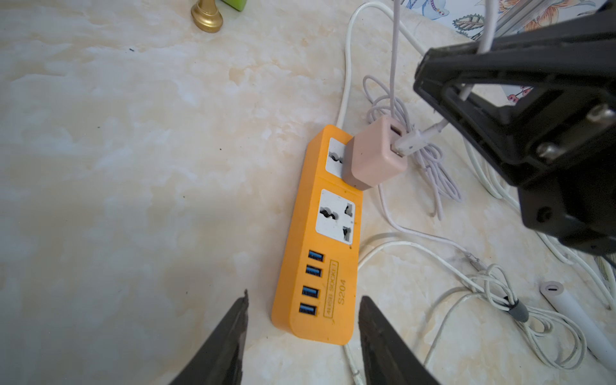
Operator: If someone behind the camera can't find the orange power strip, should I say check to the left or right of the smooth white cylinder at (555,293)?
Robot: left
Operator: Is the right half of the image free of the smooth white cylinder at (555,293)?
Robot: no
